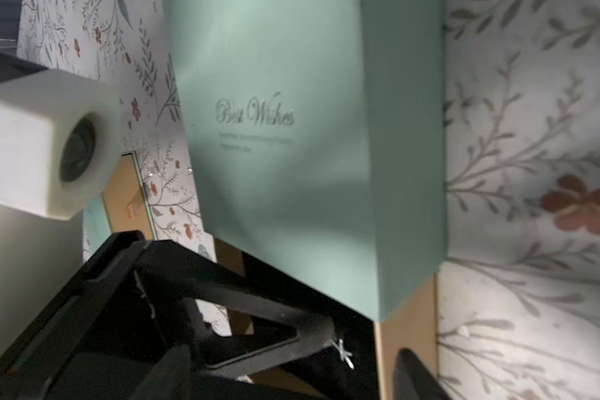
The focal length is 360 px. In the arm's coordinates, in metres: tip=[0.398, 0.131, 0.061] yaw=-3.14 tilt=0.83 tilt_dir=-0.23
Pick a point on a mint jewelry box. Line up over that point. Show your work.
Mint jewelry box: pixel (306, 35)
Where the gripper would land: (401, 286)
Error right in the picture ≈ -0.012 m
Error up in the picture ≈ 0.079 m
Picture right, in the arm's axes = (cos(yaw), sin(yaw)) = (cos(-3.14), sin(-3.14)) = (-1.000, -0.002)
Picture up, in the arm's axes = (-sin(yaw), cos(yaw)) = (0.002, -1.000)
Move = error right · picture right + error up · picture up = -0.012 · (-1.000, -0.002) + 0.079 · (0.002, -1.000) = (0.012, -0.079) m
Target = tip + move = (0.398, 0.131) + (0.012, -0.079) = (0.410, 0.052) m
Length of the move = √(0.012² + (-0.079)²) = 0.080 m
Already lined up (within 0.02 m)? 0.080 ≥ 0.02, so no
